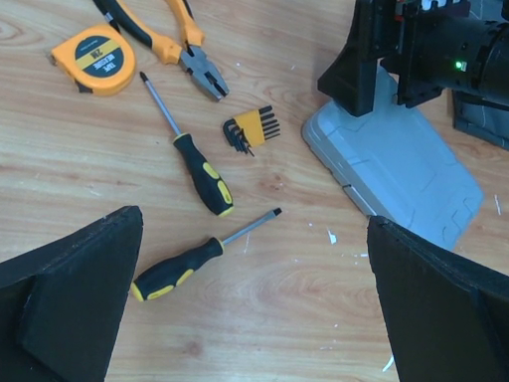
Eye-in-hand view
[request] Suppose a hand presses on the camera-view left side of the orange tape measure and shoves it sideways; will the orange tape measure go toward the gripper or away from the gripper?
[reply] Toward the gripper
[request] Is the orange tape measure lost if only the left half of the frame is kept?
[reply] No
